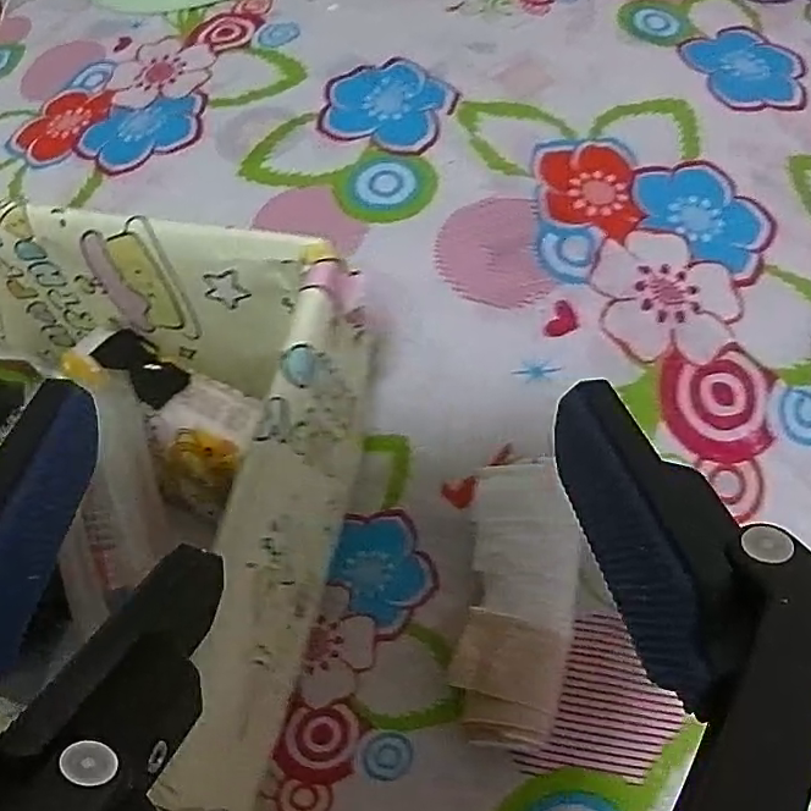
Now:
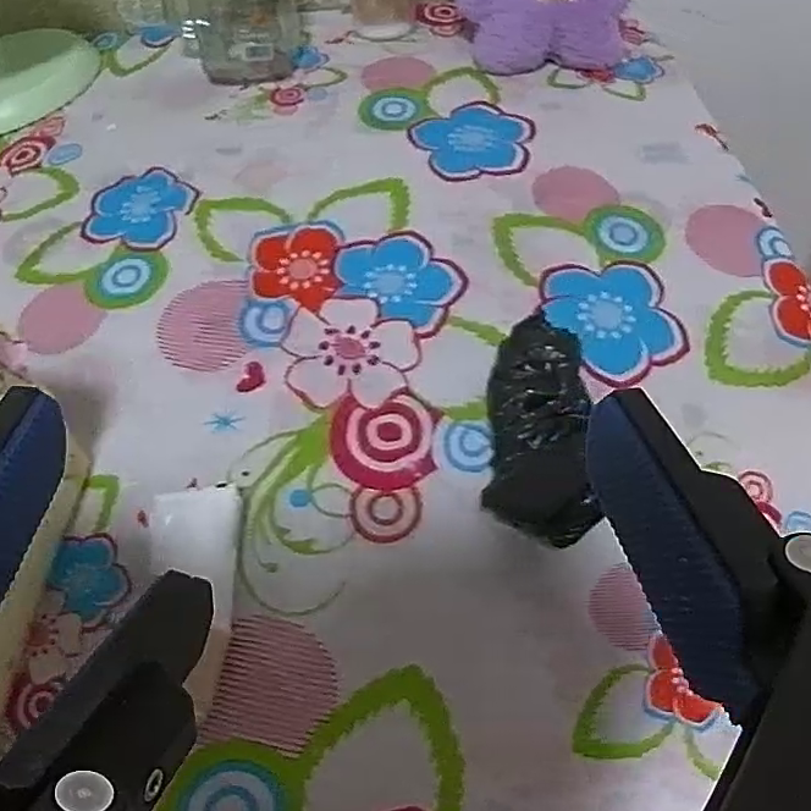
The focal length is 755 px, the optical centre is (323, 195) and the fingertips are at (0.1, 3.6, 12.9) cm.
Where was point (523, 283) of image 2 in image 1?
out of view
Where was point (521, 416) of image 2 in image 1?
out of view
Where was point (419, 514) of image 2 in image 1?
[762, 493]
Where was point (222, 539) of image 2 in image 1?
[560, 522]
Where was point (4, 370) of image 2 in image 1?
[338, 313]
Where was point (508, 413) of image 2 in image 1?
out of view
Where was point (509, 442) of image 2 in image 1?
out of view
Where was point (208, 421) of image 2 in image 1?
[517, 371]
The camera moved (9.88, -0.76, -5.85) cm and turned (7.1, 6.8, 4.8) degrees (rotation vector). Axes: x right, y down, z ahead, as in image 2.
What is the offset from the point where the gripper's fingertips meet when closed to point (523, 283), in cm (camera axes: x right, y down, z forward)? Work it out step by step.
In image 1: out of view, so can't triangulate
Depth by eye ~ 37.3 cm
Right of the camera ~ 10.2 cm
Down from the camera ~ 4.5 cm
Offset = (right, down, depth) - fingertips = (10.2, 4.5, 37.3) - (0.1, 3.6, 12.9) = (10.1, 0.9, 24.4) cm
Between the fingers? no
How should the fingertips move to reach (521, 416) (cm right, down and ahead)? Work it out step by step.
In image 1: out of view, so can't triangulate
Depth by eye ~ 28.3 cm
Right of the camera ~ 7.8 cm
Down from the camera ~ 8.8 cm
Offset = (right, down, depth) - fingertips = (7.8, 8.8, 28.3) - (0.1, 3.6, 12.9) = (7.7, 5.2, 15.4) cm
Between the fingers? no
